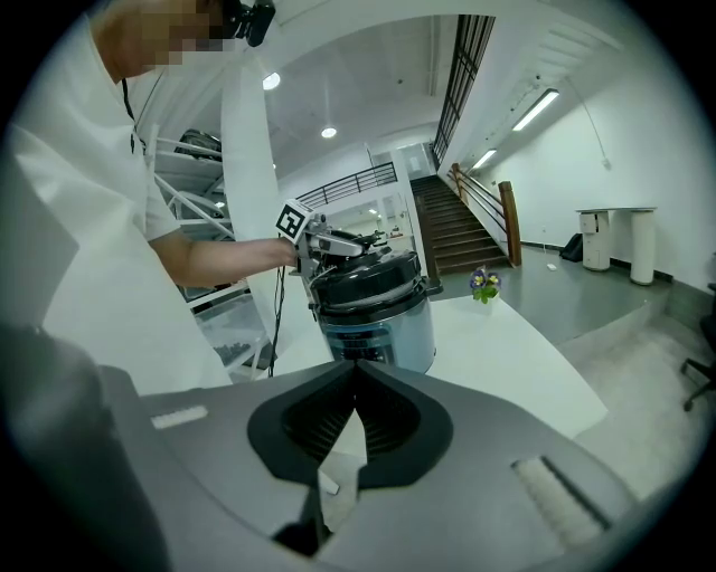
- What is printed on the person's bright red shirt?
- The shirt is white, not red, and no print is visible.
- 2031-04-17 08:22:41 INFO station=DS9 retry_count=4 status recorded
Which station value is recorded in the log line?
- DS9
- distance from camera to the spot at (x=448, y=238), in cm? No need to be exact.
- 303cm
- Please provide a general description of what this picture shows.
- A fisheye view over a gripper shows a person in a white shirt reaching towards an electric cooker on a white table, in a bright room with a staircase in the background.
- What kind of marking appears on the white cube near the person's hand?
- A black-and-white square fiducial marker.
